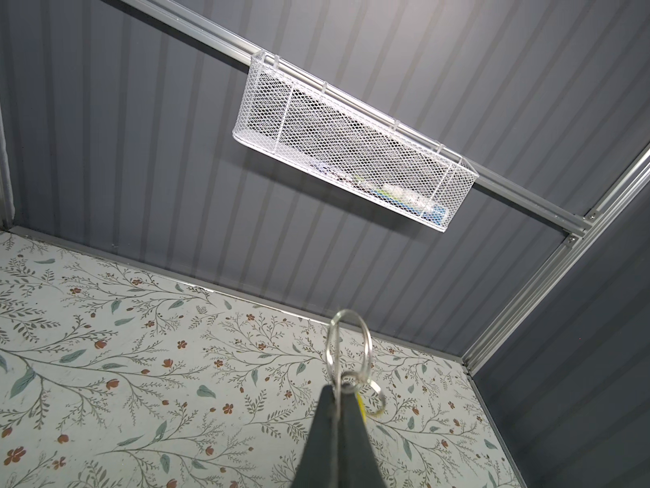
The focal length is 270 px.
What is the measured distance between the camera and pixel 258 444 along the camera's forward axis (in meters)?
0.430

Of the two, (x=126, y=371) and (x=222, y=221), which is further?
(x=222, y=221)

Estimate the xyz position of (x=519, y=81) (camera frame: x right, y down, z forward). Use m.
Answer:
(0.361, -0.280, 0.488)

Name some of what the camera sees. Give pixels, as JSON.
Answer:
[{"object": "silver split ring", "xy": [346, 346]}]

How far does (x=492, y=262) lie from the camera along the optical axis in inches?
26.62

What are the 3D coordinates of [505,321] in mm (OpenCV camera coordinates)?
(507, 202, 746)

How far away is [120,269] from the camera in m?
0.590

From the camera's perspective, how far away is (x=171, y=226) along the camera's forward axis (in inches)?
24.19

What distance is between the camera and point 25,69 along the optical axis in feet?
1.561

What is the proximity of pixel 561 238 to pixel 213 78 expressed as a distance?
831mm

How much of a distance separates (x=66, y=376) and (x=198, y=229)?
31.0 cm

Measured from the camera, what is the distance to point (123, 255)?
25.38 inches

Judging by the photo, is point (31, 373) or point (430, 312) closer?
point (31, 373)

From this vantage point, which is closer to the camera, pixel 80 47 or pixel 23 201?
pixel 80 47

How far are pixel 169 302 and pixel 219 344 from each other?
0.450 ft

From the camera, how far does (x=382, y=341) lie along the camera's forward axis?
72.7cm

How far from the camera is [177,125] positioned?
519 millimetres

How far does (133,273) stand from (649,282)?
103.1 centimetres
